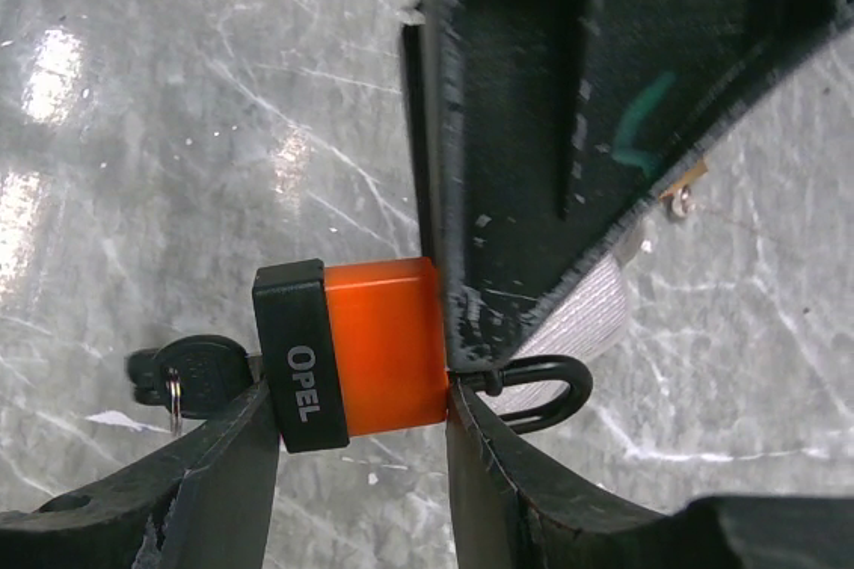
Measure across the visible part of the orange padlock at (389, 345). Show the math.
Actual size: about 4.0 cm
Opposite edges: (379, 261), (400, 427)
Size in the image = sqrt((400 - 379)^2 + (427 - 261)^2) = 167 px
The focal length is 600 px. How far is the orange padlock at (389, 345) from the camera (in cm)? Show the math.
Distance from the camera = focal length * actual size / size in the image = 600 * 4.0 / 167 = 14.4 cm
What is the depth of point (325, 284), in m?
0.13
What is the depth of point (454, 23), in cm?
9.6
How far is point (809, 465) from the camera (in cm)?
46.7
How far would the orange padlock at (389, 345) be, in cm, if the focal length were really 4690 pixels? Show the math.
Distance from the camera = focal length * actual size / size in the image = 4690 * 4.0 / 167 = 112.3 cm
